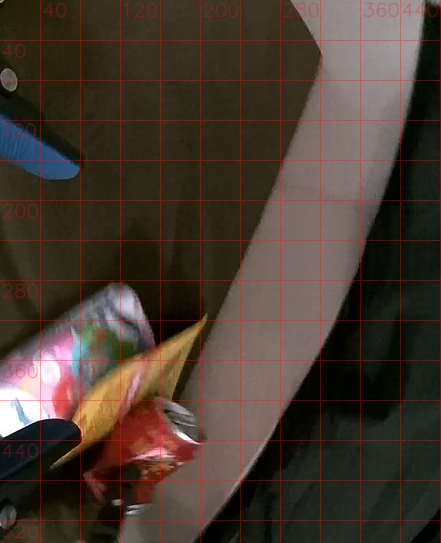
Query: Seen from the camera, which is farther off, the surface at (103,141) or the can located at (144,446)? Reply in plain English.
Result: The can located at (144,446), by depth.
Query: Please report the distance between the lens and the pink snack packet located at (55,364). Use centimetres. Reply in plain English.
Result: Maybe 16 cm.
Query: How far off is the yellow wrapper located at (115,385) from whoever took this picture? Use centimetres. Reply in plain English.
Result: About 18 cm.
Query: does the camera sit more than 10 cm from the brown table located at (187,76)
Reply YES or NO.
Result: YES
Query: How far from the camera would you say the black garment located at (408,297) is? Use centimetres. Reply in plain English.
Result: Somewhere near 20 cm.
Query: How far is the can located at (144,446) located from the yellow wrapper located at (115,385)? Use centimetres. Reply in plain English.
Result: The distance is about 7 cm.
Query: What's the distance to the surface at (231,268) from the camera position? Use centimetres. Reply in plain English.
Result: Depth: 29 cm.
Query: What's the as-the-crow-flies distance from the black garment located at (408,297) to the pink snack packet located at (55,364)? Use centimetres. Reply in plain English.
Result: About 22 cm apart.
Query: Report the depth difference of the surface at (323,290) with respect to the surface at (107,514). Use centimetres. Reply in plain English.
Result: About 9 cm further away.
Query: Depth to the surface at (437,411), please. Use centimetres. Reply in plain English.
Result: 18 cm, roughly.
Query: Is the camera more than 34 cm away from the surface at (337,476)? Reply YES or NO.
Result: NO
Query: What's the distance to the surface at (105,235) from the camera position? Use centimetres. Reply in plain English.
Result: 18 cm from the camera.
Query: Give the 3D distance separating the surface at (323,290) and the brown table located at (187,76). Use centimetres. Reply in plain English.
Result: My estimate is 18 cm.
